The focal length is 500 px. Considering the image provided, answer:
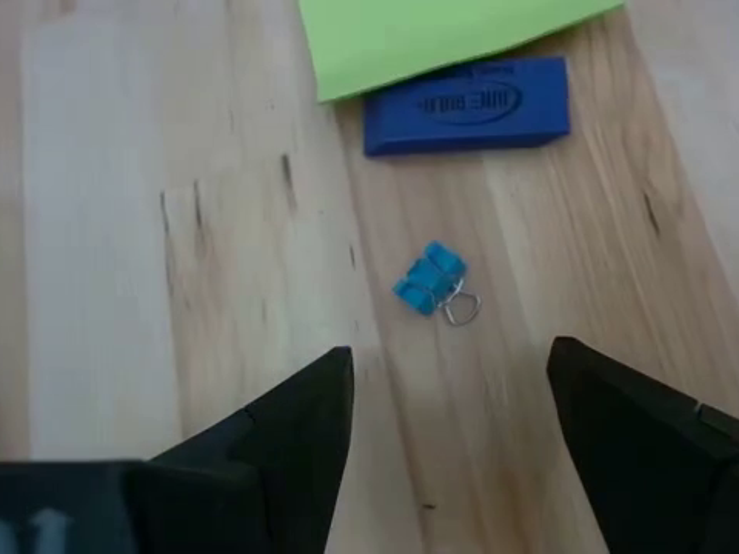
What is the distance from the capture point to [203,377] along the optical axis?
4.03 inches

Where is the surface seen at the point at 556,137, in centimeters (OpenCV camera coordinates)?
(3.5, -2.6, 9.1)

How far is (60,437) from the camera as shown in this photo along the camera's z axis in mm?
108

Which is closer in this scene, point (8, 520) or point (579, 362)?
point (8, 520)

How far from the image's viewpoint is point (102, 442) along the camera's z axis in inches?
4.15

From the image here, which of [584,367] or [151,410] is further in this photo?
[151,410]

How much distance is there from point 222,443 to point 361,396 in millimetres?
35

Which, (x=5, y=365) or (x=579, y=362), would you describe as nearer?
(x=579, y=362)

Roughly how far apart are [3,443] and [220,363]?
0.168 feet

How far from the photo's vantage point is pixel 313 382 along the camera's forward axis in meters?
0.083

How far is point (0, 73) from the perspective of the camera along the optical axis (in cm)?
12.2

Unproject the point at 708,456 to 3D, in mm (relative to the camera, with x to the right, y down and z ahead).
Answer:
(41, 22, 56)

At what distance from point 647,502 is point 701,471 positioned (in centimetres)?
1.4

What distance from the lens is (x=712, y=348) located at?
0.083m

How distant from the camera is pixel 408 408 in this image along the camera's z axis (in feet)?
0.305

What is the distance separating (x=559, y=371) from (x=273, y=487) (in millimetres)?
53

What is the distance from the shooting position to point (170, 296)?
10.6cm
